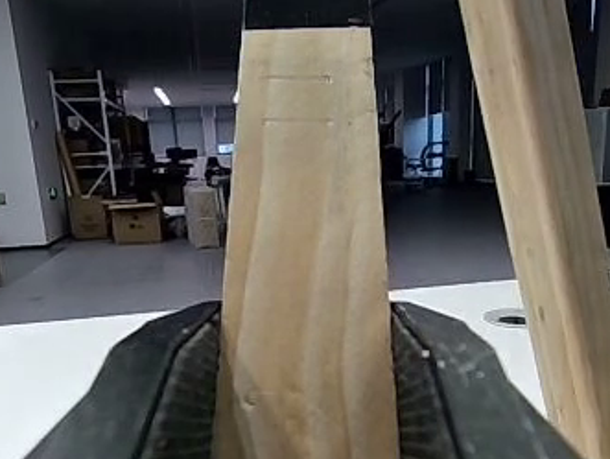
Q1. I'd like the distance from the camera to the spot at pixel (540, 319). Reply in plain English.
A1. It's about 23.0 centimetres away.

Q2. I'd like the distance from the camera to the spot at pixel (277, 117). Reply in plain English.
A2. It's about 11.3 centimetres away.

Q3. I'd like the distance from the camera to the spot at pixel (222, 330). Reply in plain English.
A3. It's about 9.2 centimetres away.

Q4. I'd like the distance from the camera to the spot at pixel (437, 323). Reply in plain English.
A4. It's about 8.6 centimetres away.

